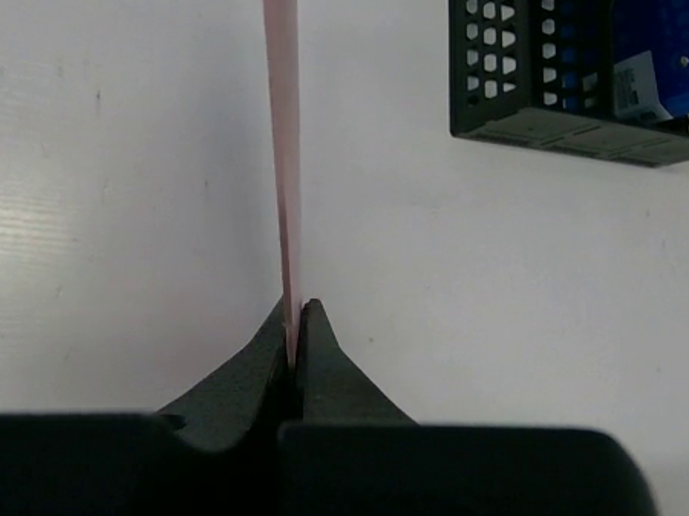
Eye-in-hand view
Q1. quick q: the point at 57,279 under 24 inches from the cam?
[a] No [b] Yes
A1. b

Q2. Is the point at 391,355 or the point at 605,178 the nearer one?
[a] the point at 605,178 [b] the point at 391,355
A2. b

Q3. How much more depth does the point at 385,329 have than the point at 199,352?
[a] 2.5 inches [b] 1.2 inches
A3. a

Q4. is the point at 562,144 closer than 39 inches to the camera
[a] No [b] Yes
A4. b

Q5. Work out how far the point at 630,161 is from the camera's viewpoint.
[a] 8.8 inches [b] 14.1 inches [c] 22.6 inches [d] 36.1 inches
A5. c

